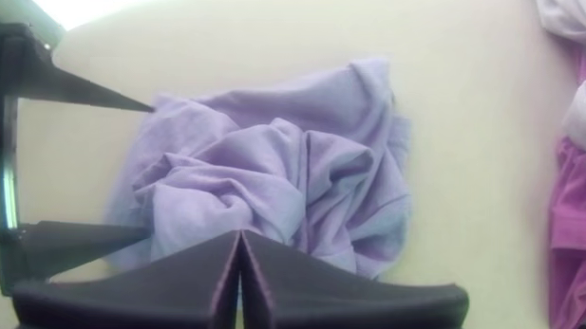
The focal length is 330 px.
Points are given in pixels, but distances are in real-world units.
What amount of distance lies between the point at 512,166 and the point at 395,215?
94mm

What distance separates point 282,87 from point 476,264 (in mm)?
179

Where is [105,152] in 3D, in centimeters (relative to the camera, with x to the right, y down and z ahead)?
(-22.4, -1.4, 34.7)

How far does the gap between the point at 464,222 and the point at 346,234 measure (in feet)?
0.265

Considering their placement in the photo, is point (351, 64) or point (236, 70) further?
point (236, 70)

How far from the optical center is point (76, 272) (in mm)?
273

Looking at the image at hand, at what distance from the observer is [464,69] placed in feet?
0.734

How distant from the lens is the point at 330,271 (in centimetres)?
6.4

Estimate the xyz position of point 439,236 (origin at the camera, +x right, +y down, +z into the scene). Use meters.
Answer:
(0.091, 0.044, 0.183)

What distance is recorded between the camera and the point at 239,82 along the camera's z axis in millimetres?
308

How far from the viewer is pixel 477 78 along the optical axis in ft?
0.710

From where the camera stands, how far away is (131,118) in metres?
0.355

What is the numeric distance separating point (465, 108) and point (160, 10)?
0.486 meters

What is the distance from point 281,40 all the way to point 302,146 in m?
0.175

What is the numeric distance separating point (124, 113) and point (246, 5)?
20.7cm

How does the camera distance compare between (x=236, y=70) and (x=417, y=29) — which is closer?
(x=417, y=29)

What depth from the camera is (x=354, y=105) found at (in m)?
0.206

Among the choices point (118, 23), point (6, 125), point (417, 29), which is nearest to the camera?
point (6, 125)

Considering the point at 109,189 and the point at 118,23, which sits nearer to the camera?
the point at 109,189

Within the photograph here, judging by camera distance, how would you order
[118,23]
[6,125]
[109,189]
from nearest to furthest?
[6,125]
[109,189]
[118,23]

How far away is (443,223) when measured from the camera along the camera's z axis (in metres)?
0.186

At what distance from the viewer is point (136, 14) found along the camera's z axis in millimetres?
512

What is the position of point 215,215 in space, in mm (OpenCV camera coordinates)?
(-35, 23, 144)
